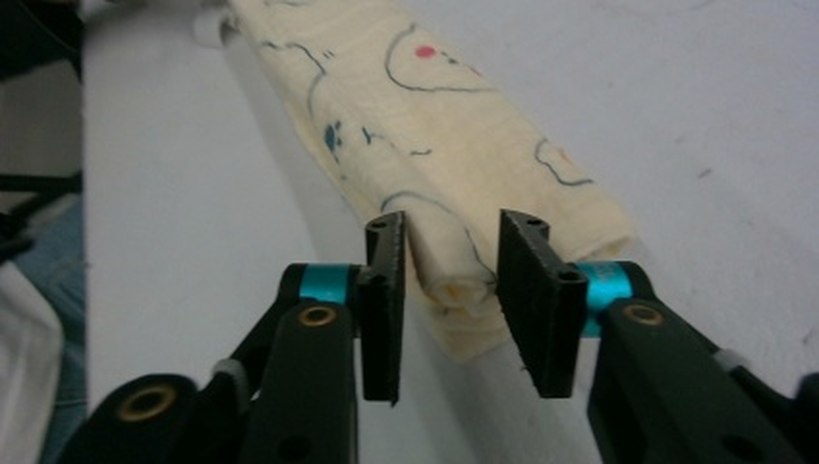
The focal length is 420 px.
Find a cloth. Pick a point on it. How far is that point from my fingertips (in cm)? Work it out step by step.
Where the fingertips would meet: pixel (442, 256), depth: about 11.2 cm
Cloth: pixel (425, 145), depth: about 13.7 cm
Forward = object depth - fingertip depth = 13.7 - 11.2 = 2.5 cm
Right of the fingertips: about -0.3 cm
Down from the fingertips: about -3.4 cm
Total distance = sqrt(forward^2 + right^2 + down^2) = sqrt(2.5^2 + (-0.3)^2 + (-3.4)^2) = 4.2 cm
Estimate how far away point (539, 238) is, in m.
0.083
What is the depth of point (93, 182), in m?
0.231
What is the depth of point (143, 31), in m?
0.310
